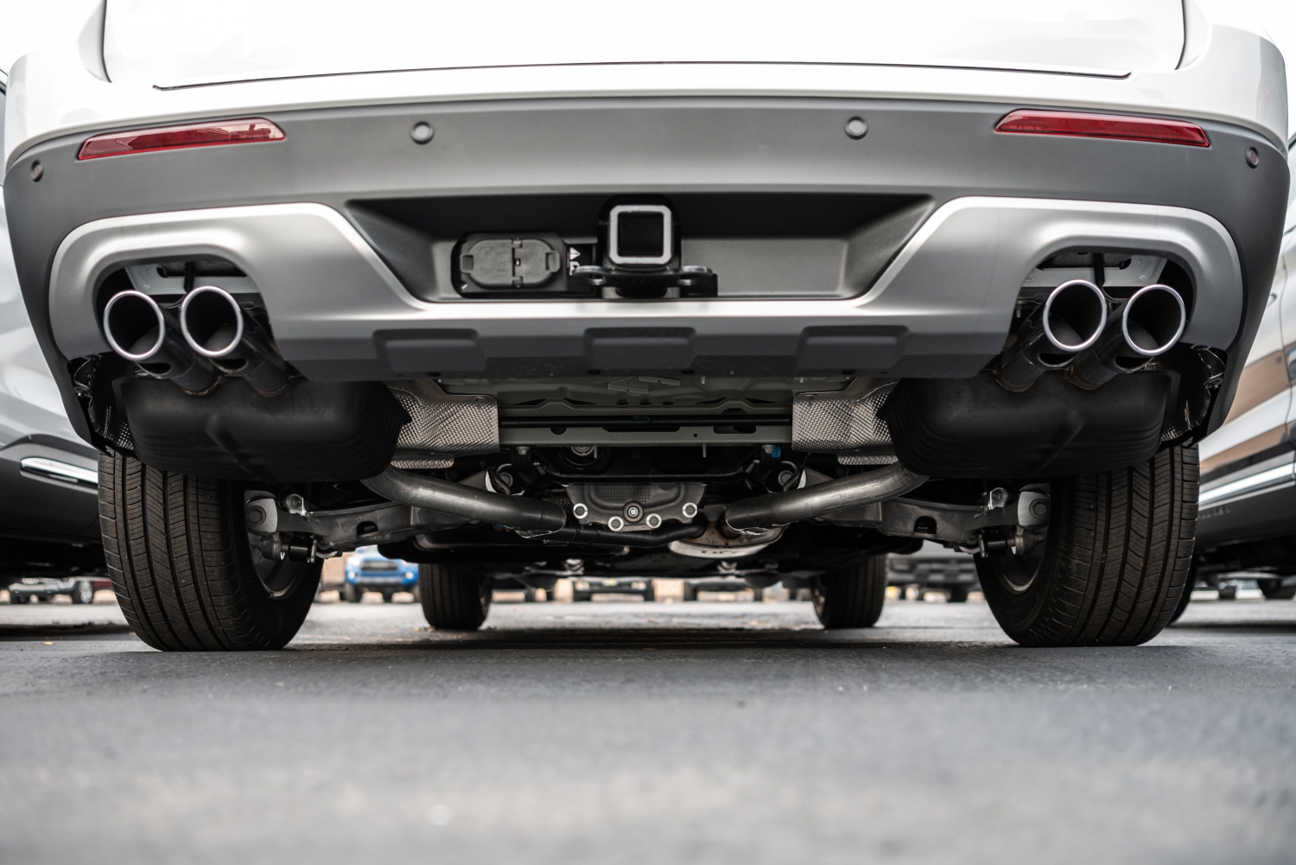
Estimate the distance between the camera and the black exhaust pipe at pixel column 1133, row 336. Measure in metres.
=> Around 2.35 m.
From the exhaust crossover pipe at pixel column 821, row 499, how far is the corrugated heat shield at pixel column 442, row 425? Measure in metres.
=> It's about 0.68 m.
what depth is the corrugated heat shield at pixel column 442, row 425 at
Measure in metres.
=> Estimated at 2.70 m.
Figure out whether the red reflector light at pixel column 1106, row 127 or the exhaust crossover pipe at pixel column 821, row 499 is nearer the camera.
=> The red reflector light, it seems.
